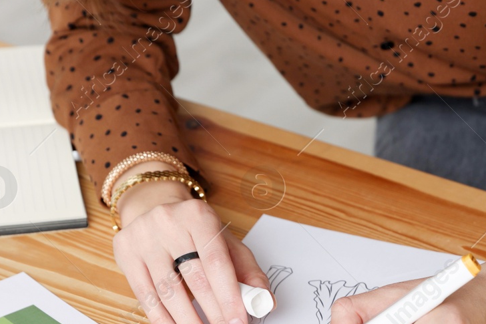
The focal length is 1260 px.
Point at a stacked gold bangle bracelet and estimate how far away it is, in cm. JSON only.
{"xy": [145, 180], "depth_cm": 91.4}
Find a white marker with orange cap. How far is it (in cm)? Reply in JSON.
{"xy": [387, 323], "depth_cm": 75.7}
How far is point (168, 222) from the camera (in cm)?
86.4
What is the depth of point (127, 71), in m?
0.995
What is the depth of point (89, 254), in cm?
89.7
